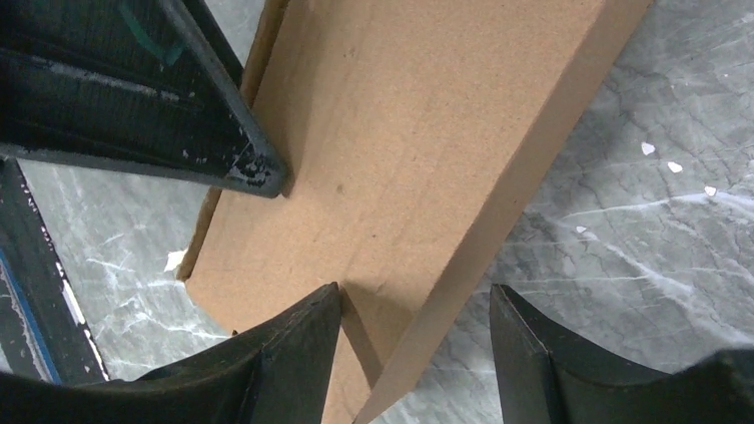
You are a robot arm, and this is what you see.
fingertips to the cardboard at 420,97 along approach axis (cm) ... 3.1
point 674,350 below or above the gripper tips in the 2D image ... below
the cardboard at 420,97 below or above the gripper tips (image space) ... above
